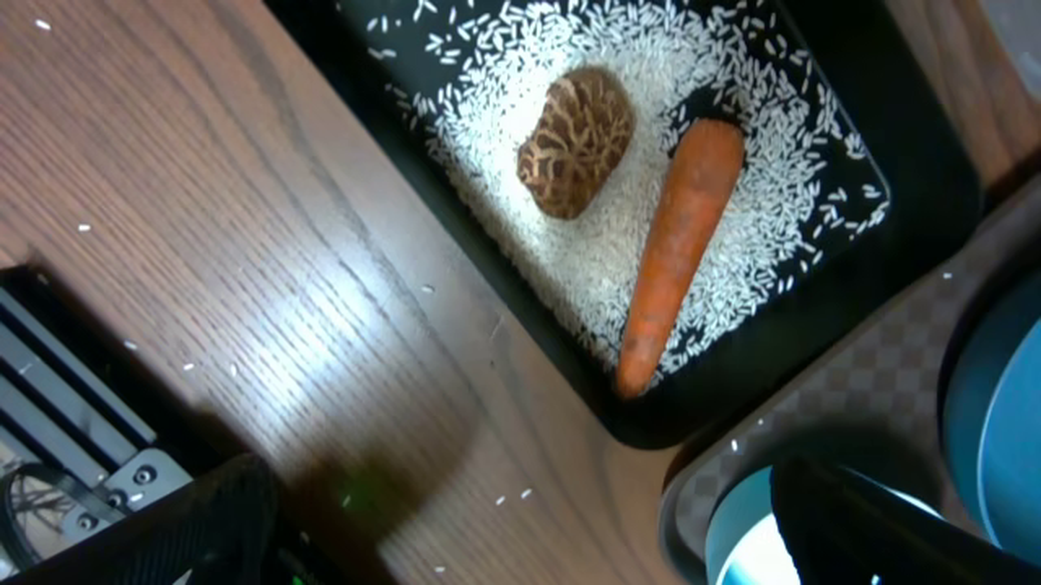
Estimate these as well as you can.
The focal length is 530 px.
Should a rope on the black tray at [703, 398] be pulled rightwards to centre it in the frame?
No
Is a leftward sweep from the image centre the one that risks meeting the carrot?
No
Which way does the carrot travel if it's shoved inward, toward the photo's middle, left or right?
Left
